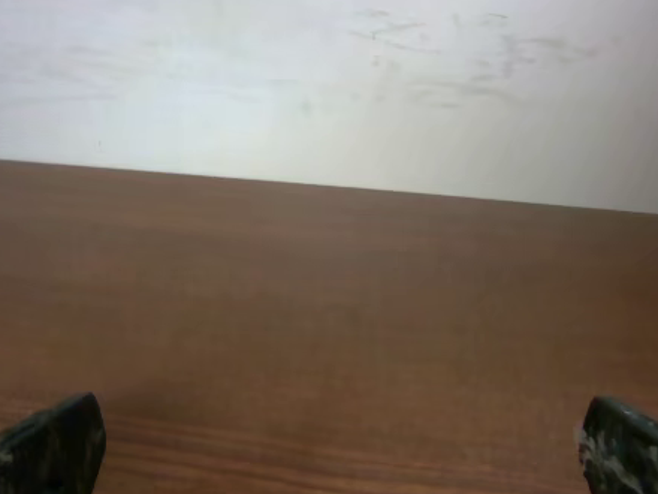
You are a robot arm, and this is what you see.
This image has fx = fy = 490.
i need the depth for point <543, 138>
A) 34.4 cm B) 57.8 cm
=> B)
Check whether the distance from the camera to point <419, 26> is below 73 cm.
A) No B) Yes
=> B)
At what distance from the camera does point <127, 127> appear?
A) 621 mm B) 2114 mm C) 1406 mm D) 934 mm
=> A)
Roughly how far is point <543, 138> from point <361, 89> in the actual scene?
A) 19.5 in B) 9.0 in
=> B)
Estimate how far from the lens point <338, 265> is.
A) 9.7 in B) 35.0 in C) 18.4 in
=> C)
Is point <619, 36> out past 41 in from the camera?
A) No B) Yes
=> A)
